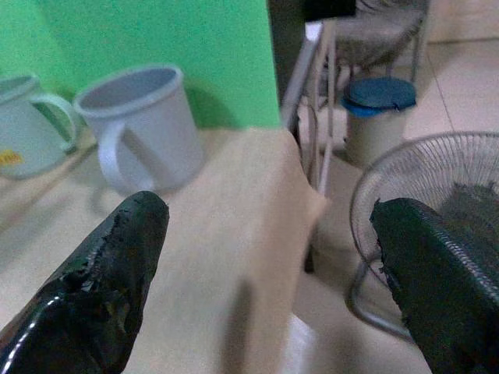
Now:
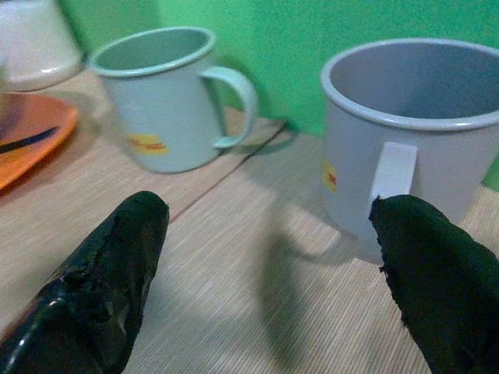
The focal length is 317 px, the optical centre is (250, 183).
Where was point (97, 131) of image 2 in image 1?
out of view
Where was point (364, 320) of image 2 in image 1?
hidden
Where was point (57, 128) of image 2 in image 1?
out of view
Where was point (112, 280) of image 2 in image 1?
on the gripper
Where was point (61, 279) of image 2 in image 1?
on the gripper
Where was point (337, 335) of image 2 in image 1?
hidden
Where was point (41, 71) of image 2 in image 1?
out of view
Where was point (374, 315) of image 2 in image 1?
hidden
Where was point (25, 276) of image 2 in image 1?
out of view
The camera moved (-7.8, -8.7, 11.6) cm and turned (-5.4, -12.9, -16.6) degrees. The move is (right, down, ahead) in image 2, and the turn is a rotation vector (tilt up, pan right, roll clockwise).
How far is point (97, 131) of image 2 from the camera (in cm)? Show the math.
Same point in image 1: out of view, so can't triangulate
Estimated depth ≈ 31.0 cm
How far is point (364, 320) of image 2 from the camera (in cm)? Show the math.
Same point in image 1: hidden, so can't triangulate
Estimated depth ≈ 14.7 cm
